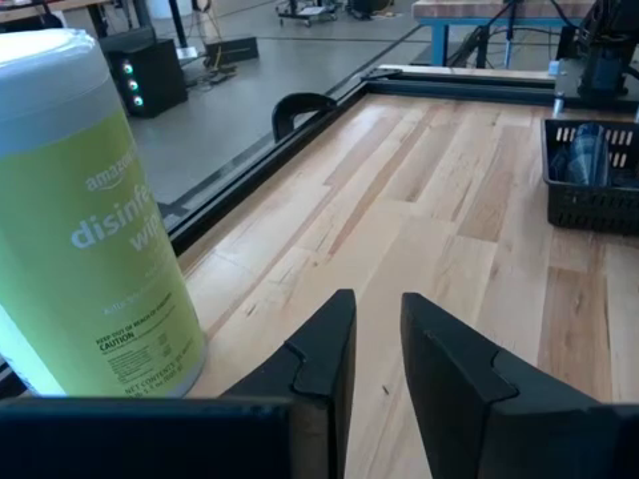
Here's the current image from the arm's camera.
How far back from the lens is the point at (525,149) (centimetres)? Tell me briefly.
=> The camera is separated from the point at (525,149) by 53.5 cm.
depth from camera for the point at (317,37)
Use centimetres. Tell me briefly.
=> The estimated depth of the point at (317,37) from the camera is 501.0 cm.
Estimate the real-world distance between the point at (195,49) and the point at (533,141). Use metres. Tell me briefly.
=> The distance from the point at (195,49) to the point at (533,141) is 4.453 m.
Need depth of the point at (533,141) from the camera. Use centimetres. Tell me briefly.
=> The point at (533,141) has a depth from the camera of 55.1 cm.
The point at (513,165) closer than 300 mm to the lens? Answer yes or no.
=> No
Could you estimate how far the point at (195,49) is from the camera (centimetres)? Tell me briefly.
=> Along the camera's viewing axis, the point at (195,49) is 434.9 cm out.
